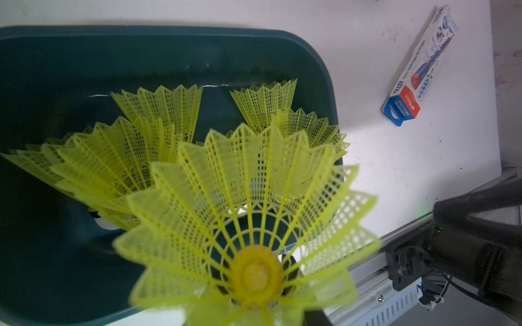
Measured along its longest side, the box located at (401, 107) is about 0.195 meters.
